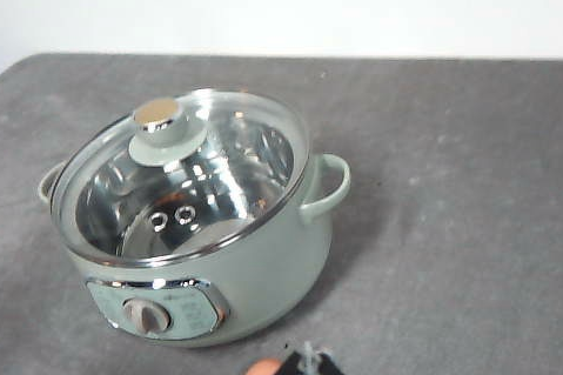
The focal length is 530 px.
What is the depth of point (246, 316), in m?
0.46
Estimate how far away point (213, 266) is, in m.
0.41
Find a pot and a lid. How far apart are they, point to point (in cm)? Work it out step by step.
Pot: at (190, 212), depth ≈ 56.1 cm
Lid: at (190, 171), depth ≈ 53.9 cm
Gap in the image plane ≈ 4.0 cm
Depth gap = 56.1 - 53.9 = 2.2 cm
Distance = √(gap in the image plane² + depth gap²) = √(4.0² + 2.2²) = 4.6 cm
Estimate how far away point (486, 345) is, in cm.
45.9
